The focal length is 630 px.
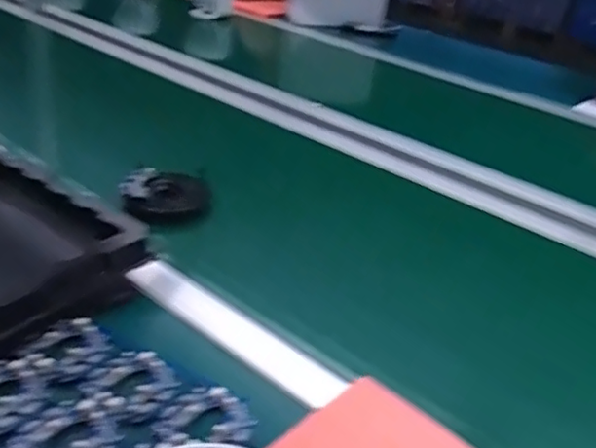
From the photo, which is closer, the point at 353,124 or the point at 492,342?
the point at 492,342

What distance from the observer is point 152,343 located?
0.595 meters

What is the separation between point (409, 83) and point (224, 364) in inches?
48.34

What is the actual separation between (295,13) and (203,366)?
1.188 metres

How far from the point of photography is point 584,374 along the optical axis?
100.8 centimetres

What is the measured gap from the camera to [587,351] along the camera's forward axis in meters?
1.007

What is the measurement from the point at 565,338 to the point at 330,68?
3.257 ft

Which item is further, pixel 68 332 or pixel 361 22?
pixel 361 22

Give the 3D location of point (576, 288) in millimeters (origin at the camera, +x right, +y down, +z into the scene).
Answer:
(445, 104, 1014)

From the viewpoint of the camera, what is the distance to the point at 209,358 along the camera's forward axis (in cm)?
63.1

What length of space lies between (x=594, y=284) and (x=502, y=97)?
0.740 metres

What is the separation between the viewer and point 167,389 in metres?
0.487

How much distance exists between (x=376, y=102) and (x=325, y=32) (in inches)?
10.77

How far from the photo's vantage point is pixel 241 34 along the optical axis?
161.4cm

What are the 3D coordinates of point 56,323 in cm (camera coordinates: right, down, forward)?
(-20.0, 8.3, 52.5)

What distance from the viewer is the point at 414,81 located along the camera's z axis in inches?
66.05

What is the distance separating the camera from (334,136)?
1.900 meters

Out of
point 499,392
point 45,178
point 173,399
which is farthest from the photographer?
point 499,392

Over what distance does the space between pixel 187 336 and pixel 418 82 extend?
1240 mm

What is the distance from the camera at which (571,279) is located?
1016 mm

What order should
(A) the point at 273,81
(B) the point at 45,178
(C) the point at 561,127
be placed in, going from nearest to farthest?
(B) the point at 45,178
(C) the point at 561,127
(A) the point at 273,81

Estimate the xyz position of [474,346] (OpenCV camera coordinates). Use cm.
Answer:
(30.4, 21.0, 109.0)

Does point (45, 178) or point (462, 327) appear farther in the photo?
point (462, 327)
